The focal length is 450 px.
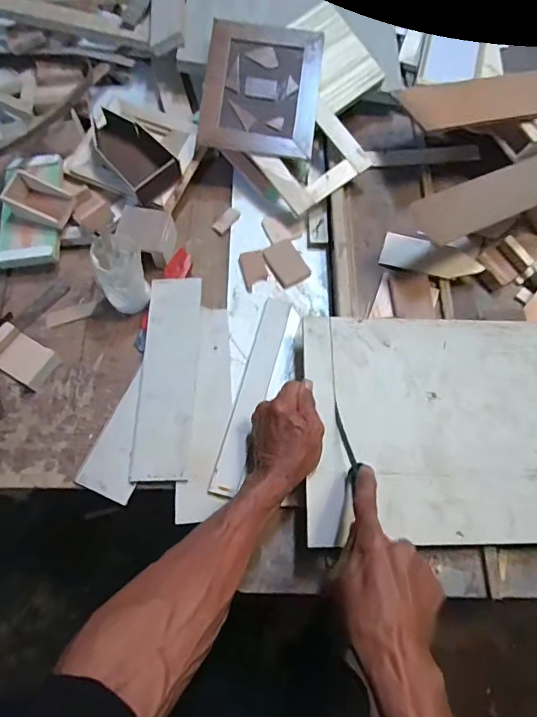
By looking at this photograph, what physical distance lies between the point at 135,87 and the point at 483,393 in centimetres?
70.1

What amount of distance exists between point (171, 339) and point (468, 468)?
1.242ft

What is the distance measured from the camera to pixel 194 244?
0.639m

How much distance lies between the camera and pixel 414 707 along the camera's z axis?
11.31 inches

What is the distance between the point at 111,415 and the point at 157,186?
0.315 metres

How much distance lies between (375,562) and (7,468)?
426 millimetres

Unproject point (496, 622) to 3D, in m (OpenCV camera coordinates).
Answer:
(0.574, 0.664, 1.124)

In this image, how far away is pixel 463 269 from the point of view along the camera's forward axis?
591 millimetres

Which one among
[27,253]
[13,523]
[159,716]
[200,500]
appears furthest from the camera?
[13,523]

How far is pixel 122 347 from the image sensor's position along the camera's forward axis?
1.893 feet

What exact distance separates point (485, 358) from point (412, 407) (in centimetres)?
11.6

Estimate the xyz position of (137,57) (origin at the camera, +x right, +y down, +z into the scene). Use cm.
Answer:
(-21.3, -49.0, 72.9)

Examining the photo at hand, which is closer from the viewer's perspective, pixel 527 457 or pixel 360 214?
pixel 527 457

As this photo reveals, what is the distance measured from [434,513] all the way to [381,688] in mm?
210

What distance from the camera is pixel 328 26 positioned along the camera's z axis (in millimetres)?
643

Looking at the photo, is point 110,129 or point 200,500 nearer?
point 200,500

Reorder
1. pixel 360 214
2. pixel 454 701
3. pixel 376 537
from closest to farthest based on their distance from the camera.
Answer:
pixel 376 537
pixel 360 214
pixel 454 701

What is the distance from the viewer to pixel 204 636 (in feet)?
1.048

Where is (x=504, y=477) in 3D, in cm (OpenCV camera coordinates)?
(25.9, 13.1, 49.1)

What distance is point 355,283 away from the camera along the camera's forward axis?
0.592 m

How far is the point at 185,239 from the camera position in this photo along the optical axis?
0.640 meters

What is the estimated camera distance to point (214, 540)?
1.209 feet

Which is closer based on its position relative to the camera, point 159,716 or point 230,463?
point 159,716
